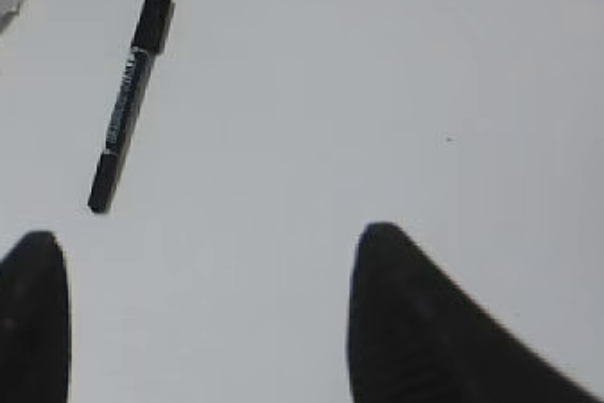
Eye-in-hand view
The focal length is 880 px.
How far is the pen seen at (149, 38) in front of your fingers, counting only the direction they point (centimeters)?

31.0

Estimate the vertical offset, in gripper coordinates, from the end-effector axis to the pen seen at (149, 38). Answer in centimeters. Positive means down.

7.2

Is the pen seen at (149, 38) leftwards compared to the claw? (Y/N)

Y.

